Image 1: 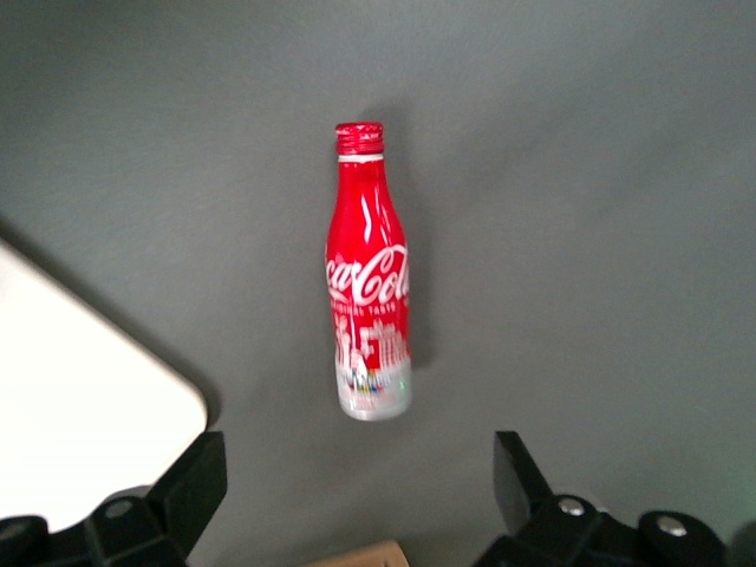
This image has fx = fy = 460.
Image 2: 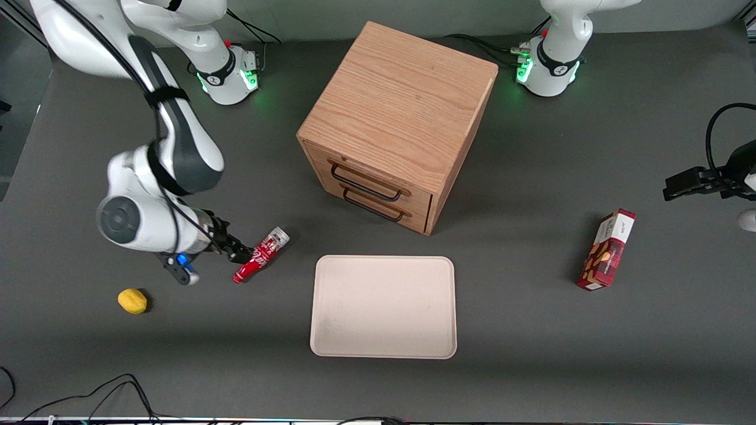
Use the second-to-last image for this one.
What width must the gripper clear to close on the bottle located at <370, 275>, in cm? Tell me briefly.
It measures about 4.8 cm.
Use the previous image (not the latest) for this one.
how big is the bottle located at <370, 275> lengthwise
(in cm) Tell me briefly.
17.8 cm or so.
